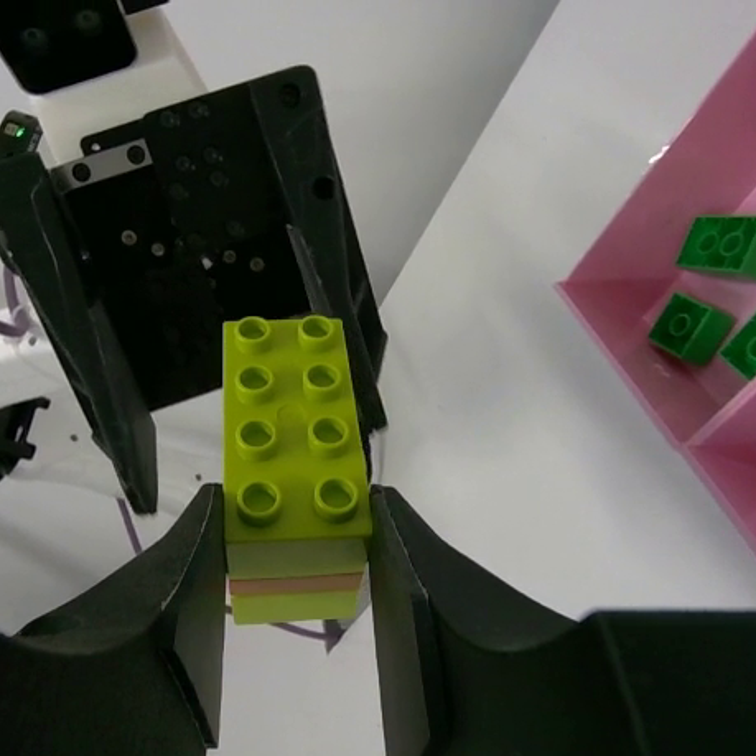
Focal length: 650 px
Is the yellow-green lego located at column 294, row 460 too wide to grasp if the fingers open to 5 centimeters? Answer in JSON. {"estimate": false}
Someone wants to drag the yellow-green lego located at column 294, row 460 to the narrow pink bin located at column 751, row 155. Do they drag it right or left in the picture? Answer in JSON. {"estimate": "right"}
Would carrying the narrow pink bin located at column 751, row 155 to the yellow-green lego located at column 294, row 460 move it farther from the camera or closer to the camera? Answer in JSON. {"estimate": "closer"}
